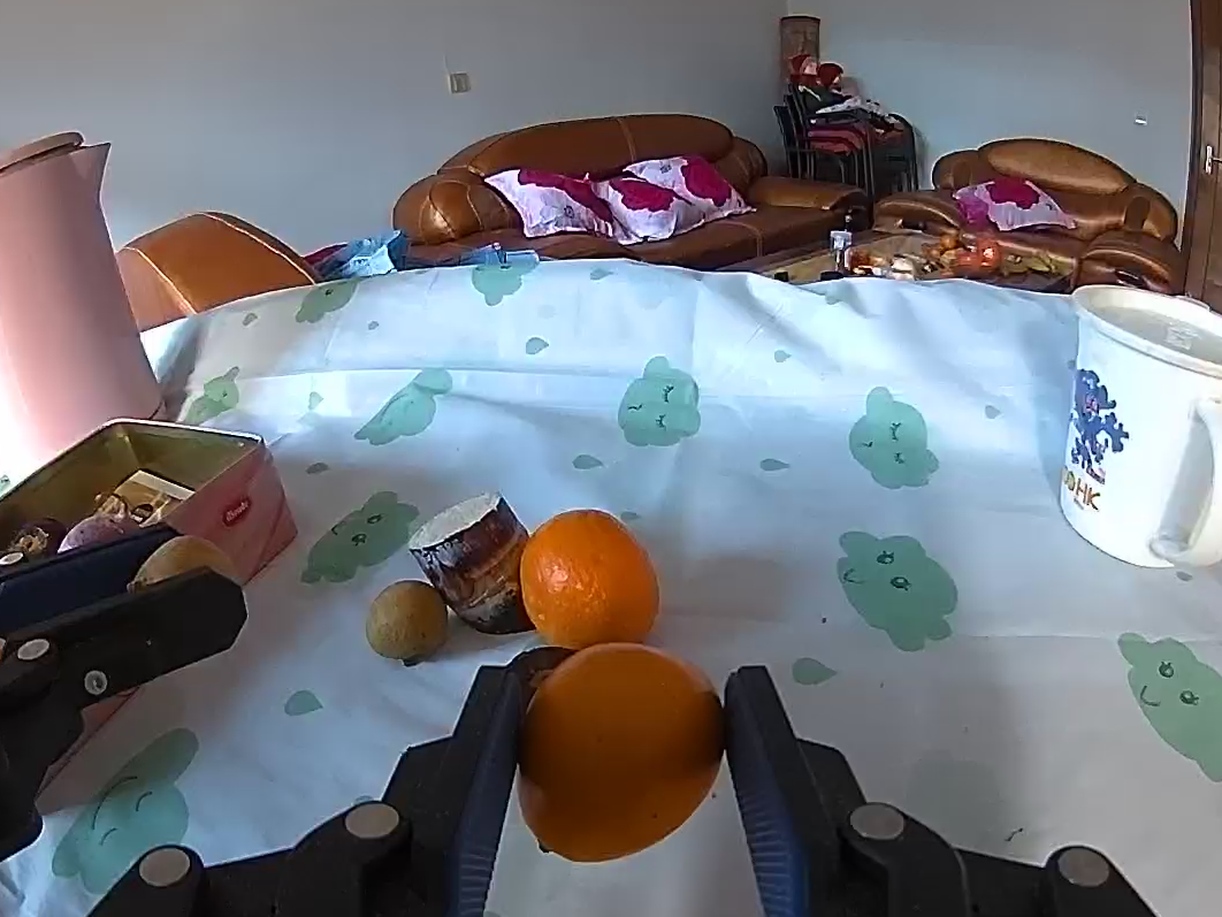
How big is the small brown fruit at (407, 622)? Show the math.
True size ≈ 2.8 cm
Opposite edges: (407, 580), (407, 664)
Size in the image = 664 − 580 = 84 px
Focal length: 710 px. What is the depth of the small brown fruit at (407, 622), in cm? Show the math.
Distance from the camera = focal length × true size / size in the image = 710 × 2.8 / 84 = 23.7 cm
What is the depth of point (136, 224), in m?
1.881
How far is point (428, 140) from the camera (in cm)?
255.2
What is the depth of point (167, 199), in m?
1.933
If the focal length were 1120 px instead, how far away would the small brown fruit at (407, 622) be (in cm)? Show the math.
Distance from the camera = focal length × true size / size in the image = 1120 × 2.8 / 84 = 37.3 cm
